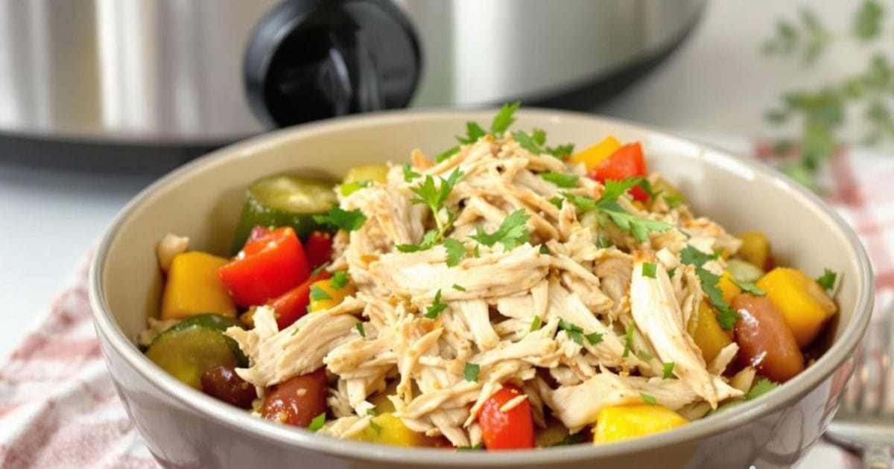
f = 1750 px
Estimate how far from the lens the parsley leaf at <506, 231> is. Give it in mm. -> 419 millimetres
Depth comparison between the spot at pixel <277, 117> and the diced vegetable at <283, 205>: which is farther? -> The spot at pixel <277, 117>
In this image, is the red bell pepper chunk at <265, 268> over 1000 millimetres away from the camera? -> No
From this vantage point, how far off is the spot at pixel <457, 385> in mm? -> 392 millimetres
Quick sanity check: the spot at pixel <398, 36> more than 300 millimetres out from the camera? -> Yes
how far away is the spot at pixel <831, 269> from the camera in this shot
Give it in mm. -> 447 millimetres
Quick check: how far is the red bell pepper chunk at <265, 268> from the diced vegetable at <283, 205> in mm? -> 29 millimetres
